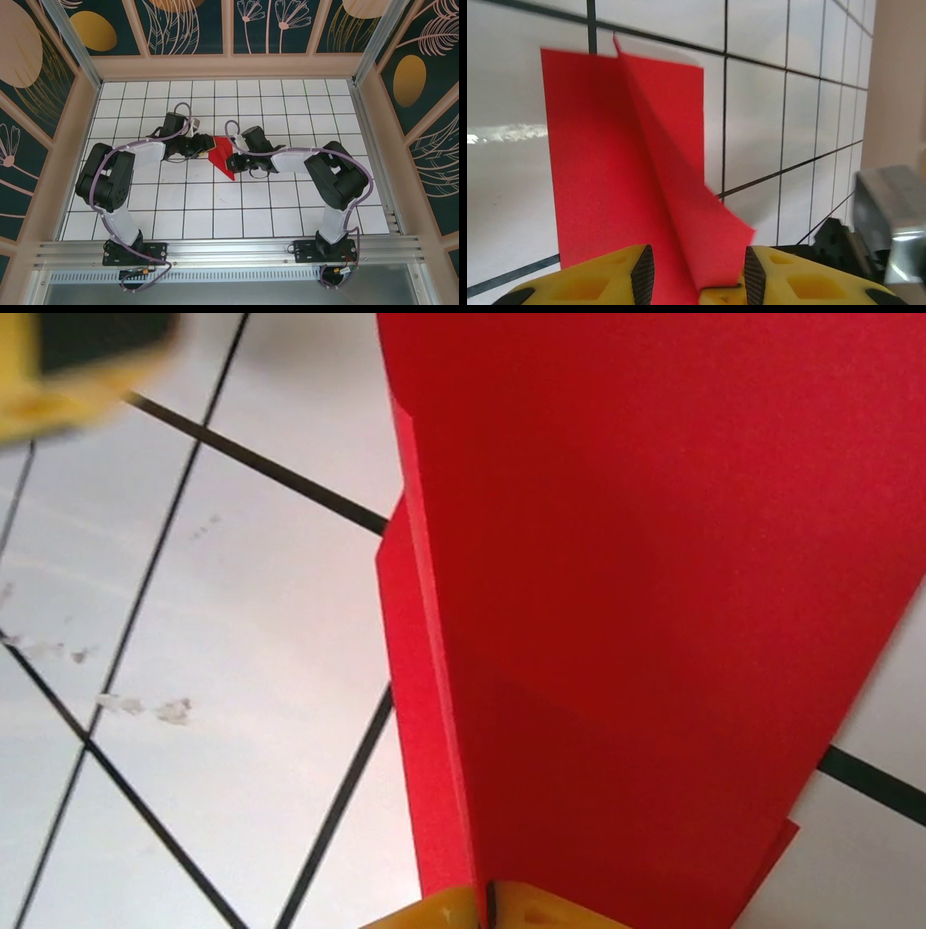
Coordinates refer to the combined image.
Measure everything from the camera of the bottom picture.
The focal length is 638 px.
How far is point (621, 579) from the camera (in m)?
0.103
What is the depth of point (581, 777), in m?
0.104
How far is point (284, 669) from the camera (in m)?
0.151
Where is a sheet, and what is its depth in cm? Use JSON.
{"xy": [653, 585], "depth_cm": 10.1}
